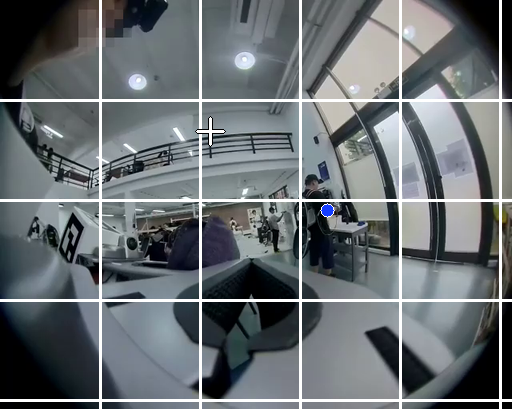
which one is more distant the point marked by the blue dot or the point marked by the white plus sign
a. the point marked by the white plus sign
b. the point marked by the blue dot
a

